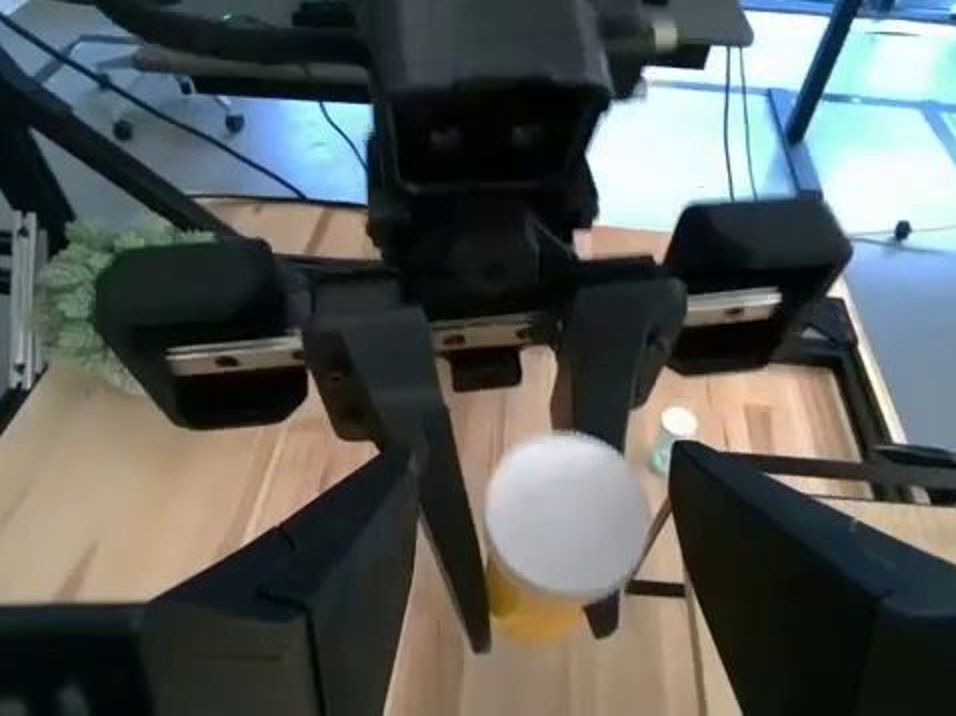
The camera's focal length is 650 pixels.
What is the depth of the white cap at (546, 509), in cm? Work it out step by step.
Real span ≈ 3.2 cm
Endpoints: (486, 496), (644, 532)
Apparent span = √((644 − 486)² + (532 − 496)²) = 162 px
Depth = focal length × real span ÷ apparent span = 650 × 3.2 ÷ 162 = 12.8 cm
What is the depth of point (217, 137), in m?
2.310
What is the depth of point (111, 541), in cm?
47.6
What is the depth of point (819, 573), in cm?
6.6
